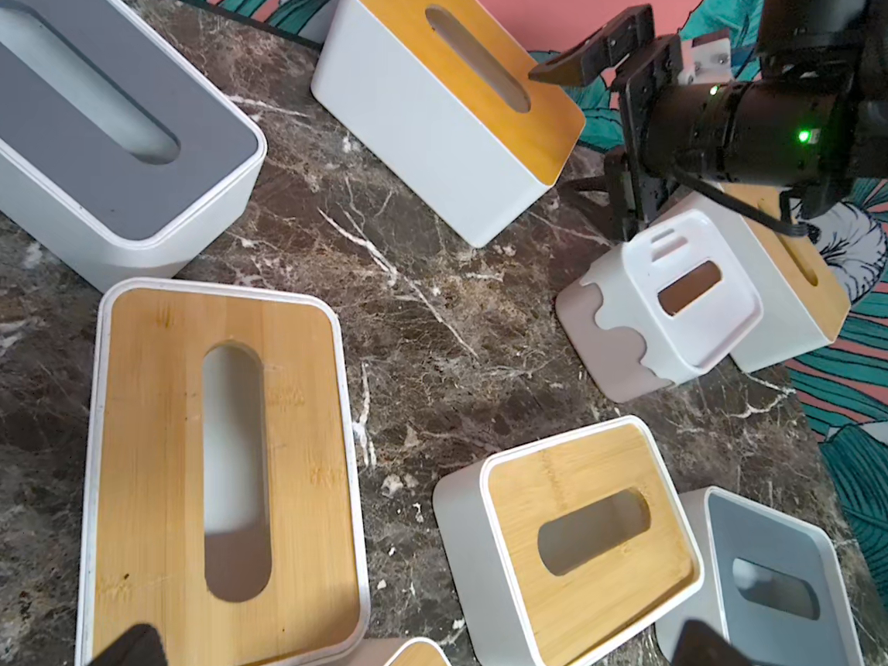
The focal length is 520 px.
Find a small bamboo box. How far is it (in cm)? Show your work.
Position in the image: (221, 553)
Edge pixels: (86, 486), (359, 502)
Size in pixels = √((359 - 86)² + (502 - 486)²) = 273 px
Real size ≈ 12.2 cm
Depth = focal length × real size / size in pixels = 520 × 12.2 / 273 = 23.2 cm
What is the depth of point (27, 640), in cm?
23.6
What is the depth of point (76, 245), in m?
0.279
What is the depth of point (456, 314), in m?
0.438
